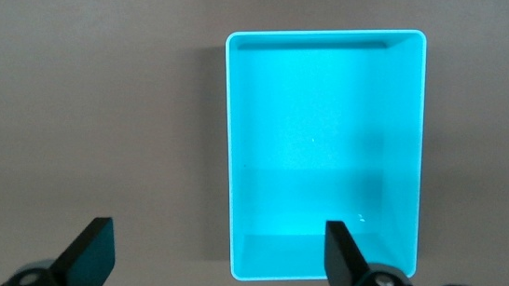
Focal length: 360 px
> Does the turquoise bin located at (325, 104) sit on the left-hand side of the gripper in this picture? True or false?
False
